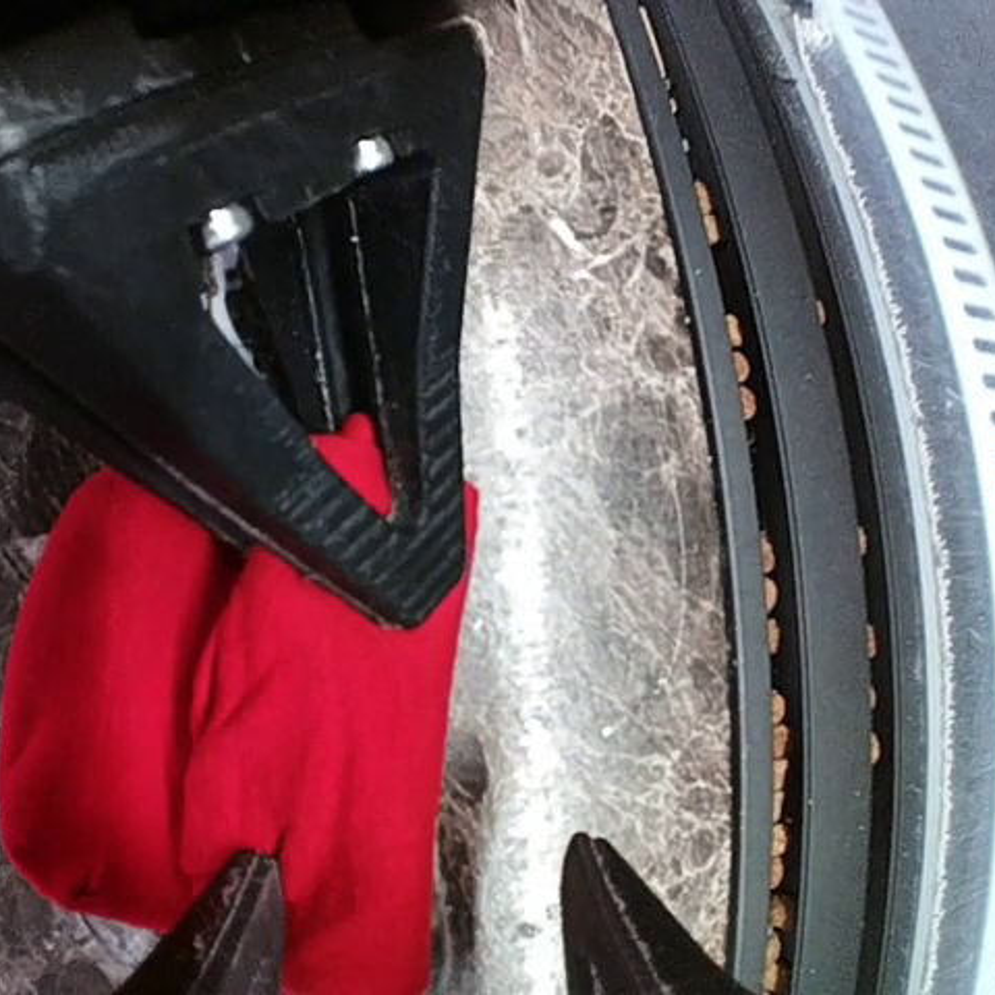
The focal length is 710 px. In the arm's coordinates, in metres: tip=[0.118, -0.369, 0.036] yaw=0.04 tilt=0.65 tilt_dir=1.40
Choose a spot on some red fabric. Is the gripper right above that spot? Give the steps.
Red fabric: at (206, 709)
Going straight down, the gripper lands at: (423, 871)
Offset right in the image ≈ -0.029 m
Offset up in the image ≈ 0.024 m
Image right, in the arm's axes = (cos(yaw), sin(yaw)) = (cos(0.04), sin(0.04)) = (0.999, 0.040)
Image up, in the arm's axes = (-sin(yaw), cos(yaw)) = (-0.040, 0.999)
Move = offset right × image right + offset up × image up = -0.029 × (0.999, 0.040) + 0.024 × (-0.040, 0.999) = (-0.030, 0.023) m
Goal = tip + move = (0.118, -0.369) + (-0.030, 0.023) = (0.088, -0.346) m
Length of the move = √((-0.030)² + 0.023²) = 0.038 m
Lined up (within 0.02 m)? 0.038 ≥ 0.02, so no
